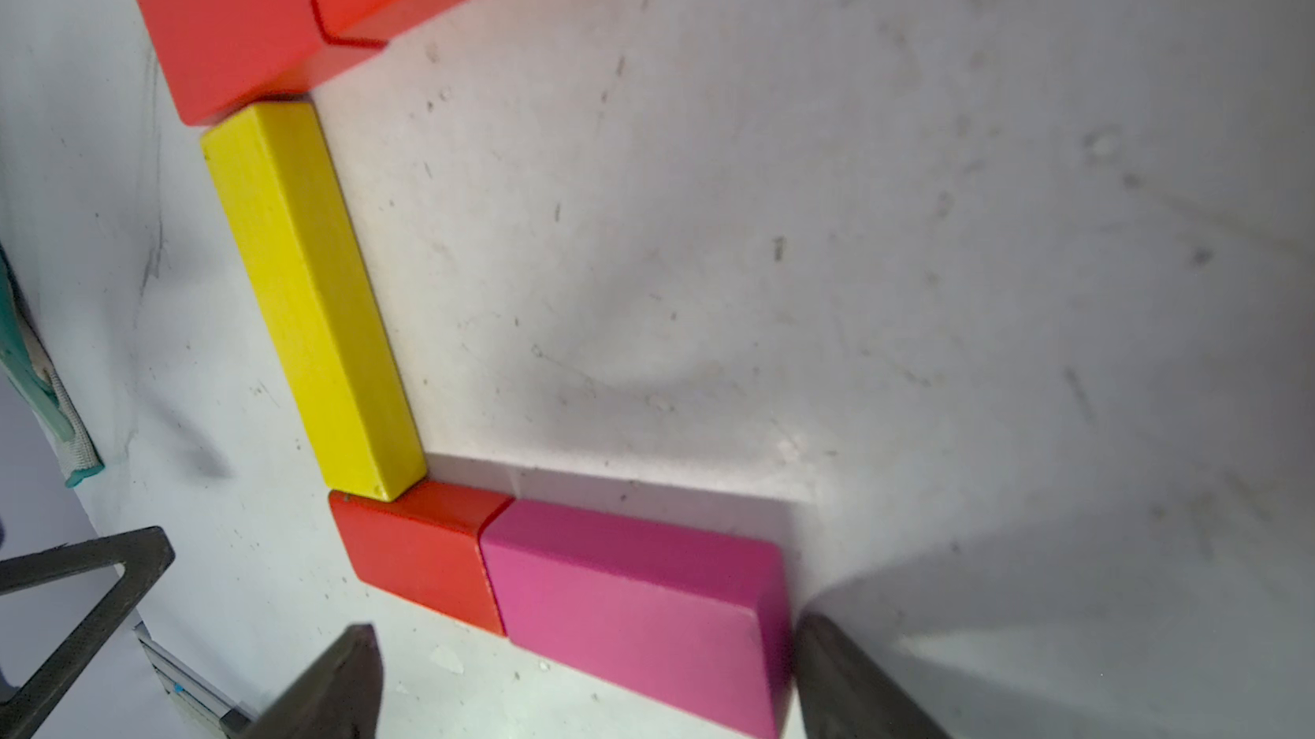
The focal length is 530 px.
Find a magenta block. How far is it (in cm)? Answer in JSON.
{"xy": [652, 606], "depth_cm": 9.4}
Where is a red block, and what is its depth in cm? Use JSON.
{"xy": [411, 540], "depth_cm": 13.2}
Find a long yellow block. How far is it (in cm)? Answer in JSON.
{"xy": [264, 150], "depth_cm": 11.1}
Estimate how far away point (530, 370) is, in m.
0.112
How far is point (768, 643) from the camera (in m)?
0.087
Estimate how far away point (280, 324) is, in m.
0.131
